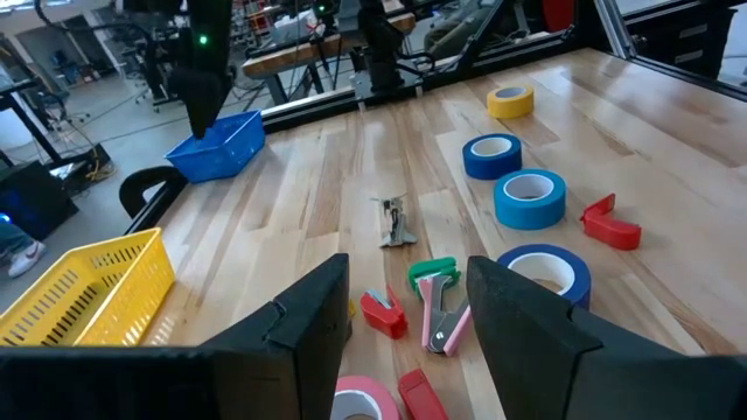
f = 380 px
the blue tape roll at pixel <543, 261> ahead of fingertips along the gripper's pointing direction	14 cm
the blue tape roll at pixel <543, 261> offset from gripper (L/R)	right 11 cm
